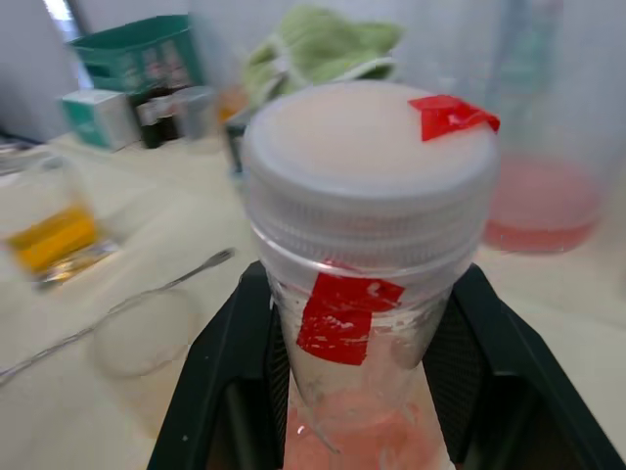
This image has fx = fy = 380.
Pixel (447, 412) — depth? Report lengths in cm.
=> 6.9 centimeters.
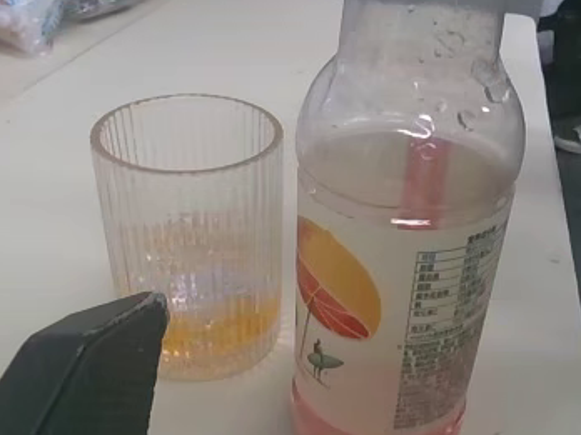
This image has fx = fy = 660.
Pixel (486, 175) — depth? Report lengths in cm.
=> 16.9 centimeters.
